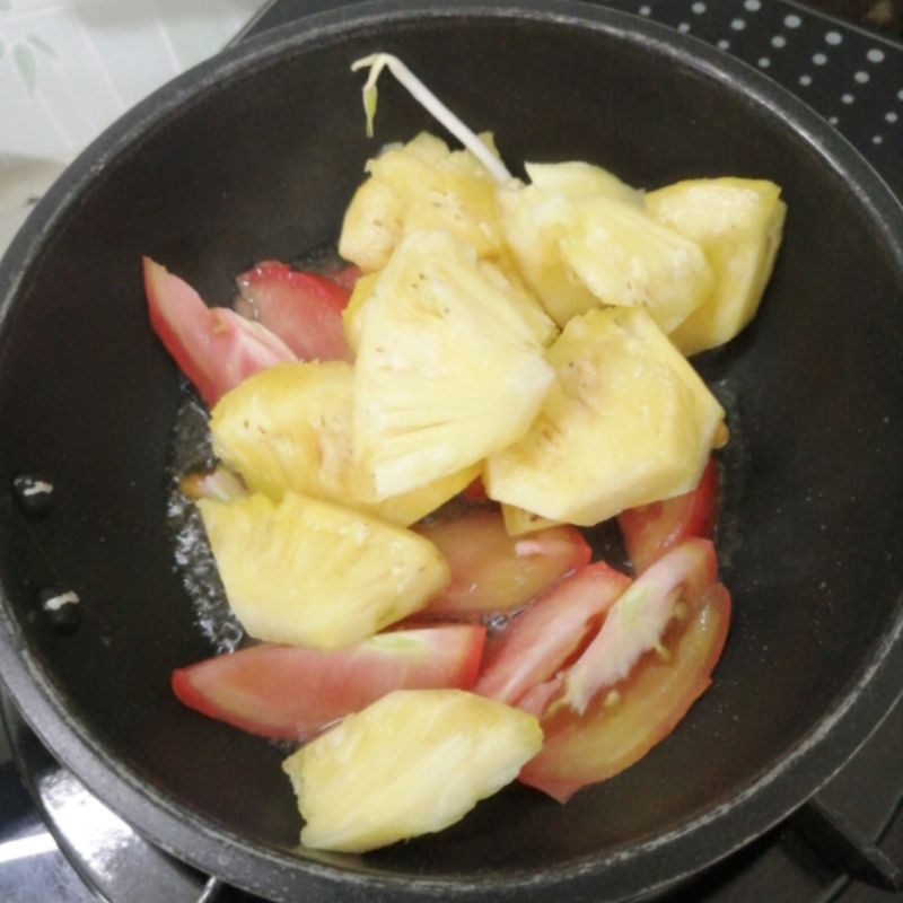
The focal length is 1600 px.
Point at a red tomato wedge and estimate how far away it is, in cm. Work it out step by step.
Location: (325, 678)
Edges: (183, 701), (481, 651)
Apparent size = √((481 - 183)² + (701 - 651)²) = 302 px
Physical size ≈ 7.0 cm
Distance from the camera = focal length · physical size / apparent size = 1600 · 7.0 / 302 = 37.1 cm
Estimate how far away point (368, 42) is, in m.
0.405
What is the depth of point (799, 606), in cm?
37.3
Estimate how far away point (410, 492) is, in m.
0.367
